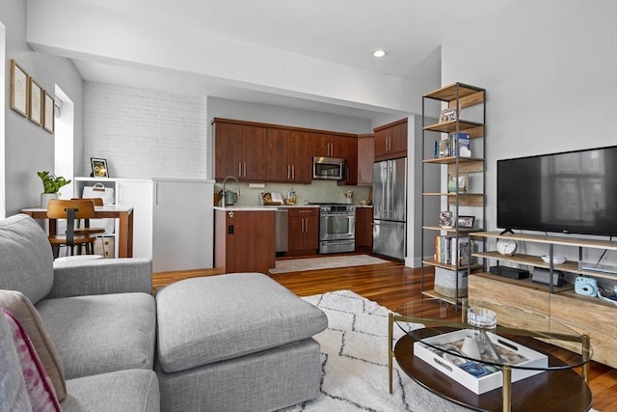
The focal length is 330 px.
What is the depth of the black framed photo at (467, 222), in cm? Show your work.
Edges: (457, 222), (474, 222)
True size ≈ 17.2 cm
Size in pixels = 474 - 457 = 17 px
Depth = focal length × true size / size in pixels = 330 × 17.2 / 17 = 333.9 cm
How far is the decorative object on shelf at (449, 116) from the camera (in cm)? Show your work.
Edges: (439, 117), (459, 114)
True size ≈ 19.2 cm
Size in pixels = √((459 - 439)² + (117 - 114)²) = 20 px
Depth = focal length × true size / size in pixels = 330 × 19.2 / 20 = 316.8 cm
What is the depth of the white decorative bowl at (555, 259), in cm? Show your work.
Edges: (540, 257), (566, 260)
True size ≈ 18.5 cm
Size in pixels = √((566 - 540)² + (260 - 257)²) = 26 px
Depth = focal length × true size / size in pixels = 330 × 18.5 / 26 = 234.8 cm
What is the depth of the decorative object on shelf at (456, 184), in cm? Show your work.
Edges: (448, 184), (466, 184)
True size ≈ 18.0 cm
Size in pixels = 466 - 448 = 18 px
Depth = focal length × true size / size in pixels = 330 × 18.0 / 18 = 330.0 cm
